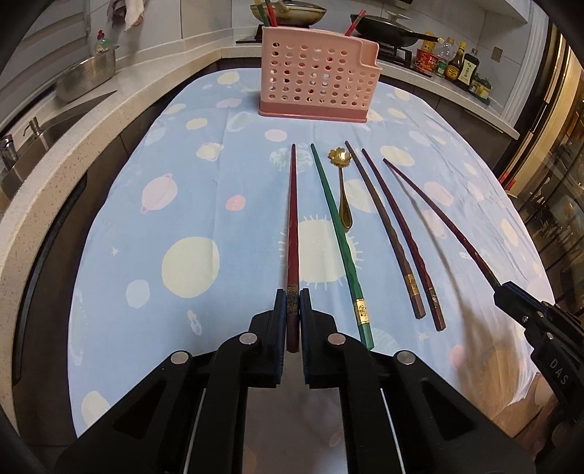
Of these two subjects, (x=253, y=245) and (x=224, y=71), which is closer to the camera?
(x=253, y=245)

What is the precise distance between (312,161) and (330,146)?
0.150 feet

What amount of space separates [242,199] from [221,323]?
11.5 centimetres

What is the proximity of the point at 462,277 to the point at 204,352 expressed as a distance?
245mm

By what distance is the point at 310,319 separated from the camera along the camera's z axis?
0.09m

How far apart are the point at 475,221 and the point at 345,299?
231mm

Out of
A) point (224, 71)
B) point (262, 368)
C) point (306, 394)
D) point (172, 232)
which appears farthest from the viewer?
point (224, 71)

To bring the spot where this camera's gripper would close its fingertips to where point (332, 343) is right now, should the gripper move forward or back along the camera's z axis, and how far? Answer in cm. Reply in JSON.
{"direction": "back", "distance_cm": 6.1}

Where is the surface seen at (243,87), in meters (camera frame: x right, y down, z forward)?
(-0.100, -0.308, 0.381)

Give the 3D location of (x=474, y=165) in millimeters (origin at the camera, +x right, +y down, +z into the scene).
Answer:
(370, -145, 328)

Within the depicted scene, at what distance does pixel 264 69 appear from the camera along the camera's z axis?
0.25m

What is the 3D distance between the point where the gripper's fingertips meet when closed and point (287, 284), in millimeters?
32

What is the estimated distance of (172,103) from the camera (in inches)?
13.26

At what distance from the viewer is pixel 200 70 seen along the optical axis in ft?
1.46

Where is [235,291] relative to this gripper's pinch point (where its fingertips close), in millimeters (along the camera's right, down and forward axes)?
(-42, 5, 27)

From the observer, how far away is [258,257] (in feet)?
0.58

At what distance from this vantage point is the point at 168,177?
21.6 centimetres

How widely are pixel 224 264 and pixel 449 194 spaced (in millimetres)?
292

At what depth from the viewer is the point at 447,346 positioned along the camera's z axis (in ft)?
0.46

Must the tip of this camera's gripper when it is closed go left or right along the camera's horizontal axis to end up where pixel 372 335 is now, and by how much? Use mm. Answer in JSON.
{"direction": "right", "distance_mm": 59}

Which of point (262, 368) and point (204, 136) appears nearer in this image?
point (262, 368)

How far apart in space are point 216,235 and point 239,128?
17.9cm

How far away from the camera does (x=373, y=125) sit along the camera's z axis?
13.03 inches

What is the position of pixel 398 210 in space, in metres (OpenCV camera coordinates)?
(0.111, -0.027, 0.217)

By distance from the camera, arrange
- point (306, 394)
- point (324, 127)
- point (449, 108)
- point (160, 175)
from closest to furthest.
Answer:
point (306, 394)
point (160, 175)
point (324, 127)
point (449, 108)

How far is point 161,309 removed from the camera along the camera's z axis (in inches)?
5.57
